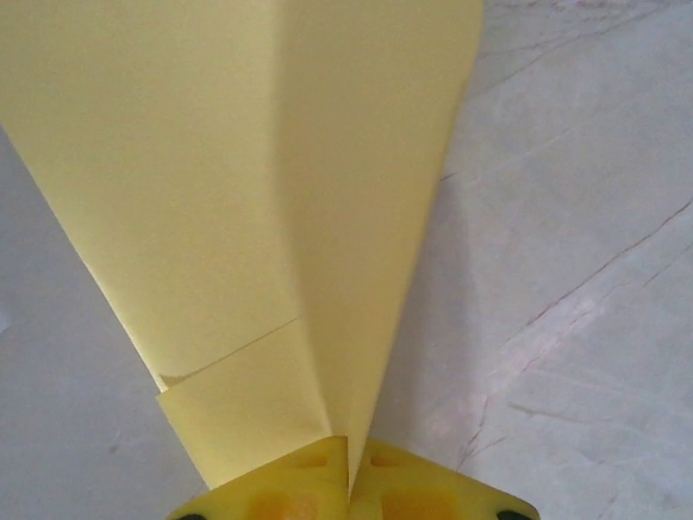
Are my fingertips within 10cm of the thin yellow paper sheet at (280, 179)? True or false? true
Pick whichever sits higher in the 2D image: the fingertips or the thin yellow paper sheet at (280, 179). the thin yellow paper sheet at (280, 179)
